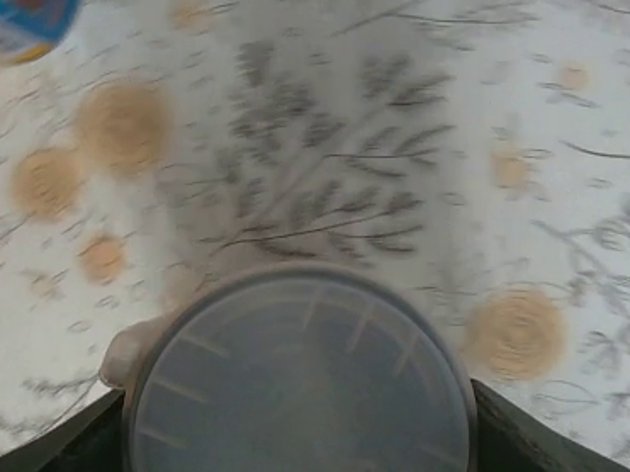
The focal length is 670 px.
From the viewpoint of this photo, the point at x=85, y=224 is 0.278 m away.
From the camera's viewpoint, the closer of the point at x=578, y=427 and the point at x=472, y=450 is the point at x=472, y=450.
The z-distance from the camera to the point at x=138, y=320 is 0.279 m.
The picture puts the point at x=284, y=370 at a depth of 0.117 m.
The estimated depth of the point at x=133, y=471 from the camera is 0.115 m.
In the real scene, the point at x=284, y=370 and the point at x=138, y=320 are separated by 0.177 m, point to point.
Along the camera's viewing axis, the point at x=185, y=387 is 0.117 m out.
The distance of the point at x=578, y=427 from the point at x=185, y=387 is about 0.210 m.
